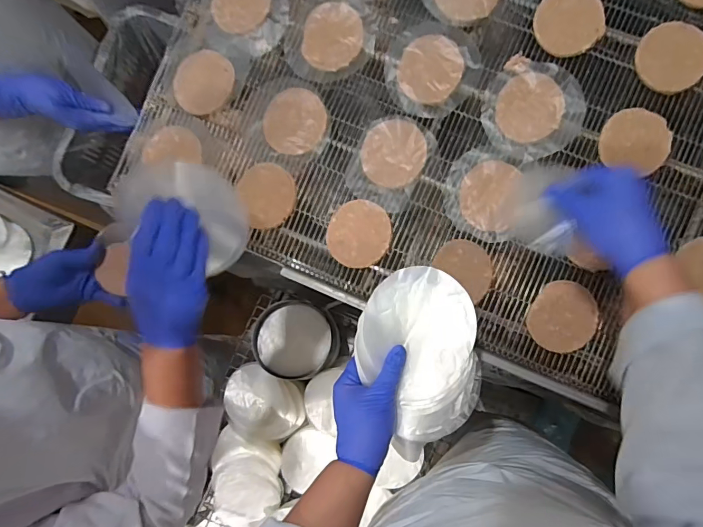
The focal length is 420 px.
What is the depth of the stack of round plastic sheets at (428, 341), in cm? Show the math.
Endpoints: (415, 265), (415, 442)
Physical span ~ 18.1 cm
Span in pixels = 442 - 265 = 177 px
Distance from the camera = focal length * physical span / span in pixels = 420 * 18.1 / 177 = 42.9 cm
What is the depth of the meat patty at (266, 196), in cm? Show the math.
Endpoints: (266, 162), (266, 229)
Physical span ~ 8.7 cm
Span in pixels = 229 - 162 = 67 px
Distance from the camera = focal length * physical span / span in pixels = 420 * 8.7 / 67 = 54.5 cm
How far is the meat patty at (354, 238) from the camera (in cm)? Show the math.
Endpoints: (358, 199), (358, 269)
Physical span ~ 8.9 cm
Span in pixels = 269 - 199 = 70 px
Distance from the camera = focal length * physical span / span in pixels = 420 * 8.9 / 70 = 53.4 cm
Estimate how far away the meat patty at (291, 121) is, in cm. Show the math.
Endpoints: (295, 87), (295, 156)
Physical span ~ 9.0 cm
Span in pixels = 156 - 87 = 69 px
Distance from the camera = focal length * physical span / span in pixels = 420 * 9.0 / 69 = 54.8 cm
